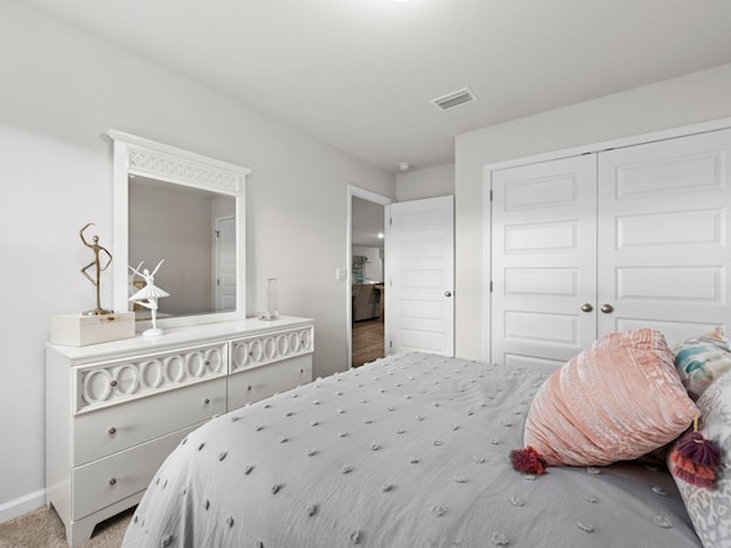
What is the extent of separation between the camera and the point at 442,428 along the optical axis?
1.06 m

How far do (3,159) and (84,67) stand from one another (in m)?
0.66

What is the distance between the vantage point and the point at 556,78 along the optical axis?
90.8 inches

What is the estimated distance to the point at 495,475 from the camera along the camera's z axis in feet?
2.66

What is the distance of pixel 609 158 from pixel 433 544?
287 cm

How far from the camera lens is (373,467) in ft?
2.83

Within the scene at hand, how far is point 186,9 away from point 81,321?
5.29 feet

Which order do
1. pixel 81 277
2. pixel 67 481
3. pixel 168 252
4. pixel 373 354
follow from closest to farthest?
1. pixel 67 481
2. pixel 81 277
3. pixel 168 252
4. pixel 373 354

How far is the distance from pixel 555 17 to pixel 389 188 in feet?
9.07

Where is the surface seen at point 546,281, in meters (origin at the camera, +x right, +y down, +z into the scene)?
(1.50, 0.06, 2.80)

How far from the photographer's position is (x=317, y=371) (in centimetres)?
328

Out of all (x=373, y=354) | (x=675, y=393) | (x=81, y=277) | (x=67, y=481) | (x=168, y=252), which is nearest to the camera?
(x=675, y=393)

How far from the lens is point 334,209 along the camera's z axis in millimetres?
3550

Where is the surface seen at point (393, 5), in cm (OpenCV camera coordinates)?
(14, -133, 170)

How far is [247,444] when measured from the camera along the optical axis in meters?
0.98

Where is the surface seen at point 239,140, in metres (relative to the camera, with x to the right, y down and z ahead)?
(-0.96, -1.02, 2.65)

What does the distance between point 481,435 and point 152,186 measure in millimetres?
2230

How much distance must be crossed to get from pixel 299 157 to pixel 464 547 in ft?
10.1

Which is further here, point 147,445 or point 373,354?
point 373,354

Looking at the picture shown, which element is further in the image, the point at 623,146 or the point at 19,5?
the point at 623,146

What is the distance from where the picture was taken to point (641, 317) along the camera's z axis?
2.42 meters

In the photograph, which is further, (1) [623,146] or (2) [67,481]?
(1) [623,146]

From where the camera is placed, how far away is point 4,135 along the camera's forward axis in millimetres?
1655
